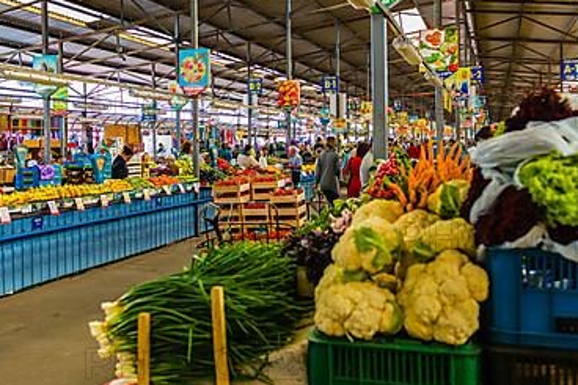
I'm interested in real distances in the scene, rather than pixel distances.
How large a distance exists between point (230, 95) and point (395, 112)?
1068 centimetres

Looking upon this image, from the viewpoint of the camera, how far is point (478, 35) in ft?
76.9

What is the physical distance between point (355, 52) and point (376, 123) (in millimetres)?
23863

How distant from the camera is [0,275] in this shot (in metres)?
6.86

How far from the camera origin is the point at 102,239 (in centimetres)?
888

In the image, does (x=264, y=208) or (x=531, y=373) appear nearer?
(x=531, y=373)

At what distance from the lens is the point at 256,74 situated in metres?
28.9

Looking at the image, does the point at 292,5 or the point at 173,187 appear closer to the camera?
the point at 173,187

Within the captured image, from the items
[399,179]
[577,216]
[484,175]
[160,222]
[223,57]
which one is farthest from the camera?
[223,57]

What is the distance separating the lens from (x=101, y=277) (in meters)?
8.07

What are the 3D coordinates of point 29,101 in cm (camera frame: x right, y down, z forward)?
(-1221, -427, 2756)

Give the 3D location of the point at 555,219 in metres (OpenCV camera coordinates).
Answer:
(0.72, 0.07, 1.73)

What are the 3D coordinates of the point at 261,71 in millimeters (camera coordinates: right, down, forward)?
(-1372, -6004, 29898)

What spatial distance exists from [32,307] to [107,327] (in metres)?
4.87

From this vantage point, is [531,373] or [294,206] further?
[294,206]

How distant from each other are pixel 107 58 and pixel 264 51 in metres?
6.28

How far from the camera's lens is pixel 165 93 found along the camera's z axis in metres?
11.8

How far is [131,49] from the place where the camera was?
21312 millimetres

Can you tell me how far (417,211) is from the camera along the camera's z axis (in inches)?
95.6

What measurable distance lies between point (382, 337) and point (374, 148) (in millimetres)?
3080

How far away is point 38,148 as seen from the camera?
1820 cm

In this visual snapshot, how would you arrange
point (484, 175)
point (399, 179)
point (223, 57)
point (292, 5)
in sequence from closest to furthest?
1. point (484, 175)
2. point (399, 179)
3. point (292, 5)
4. point (223, 57)

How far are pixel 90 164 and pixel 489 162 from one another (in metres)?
13.8
